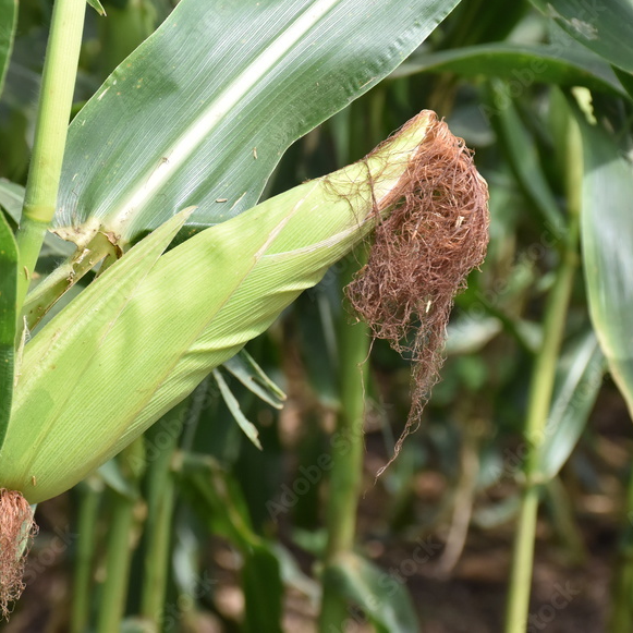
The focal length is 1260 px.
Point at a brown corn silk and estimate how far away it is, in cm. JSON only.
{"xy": [425, 255], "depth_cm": 54.2}
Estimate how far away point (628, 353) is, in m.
0.725
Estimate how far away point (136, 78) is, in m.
0.570
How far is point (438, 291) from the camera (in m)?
0.556
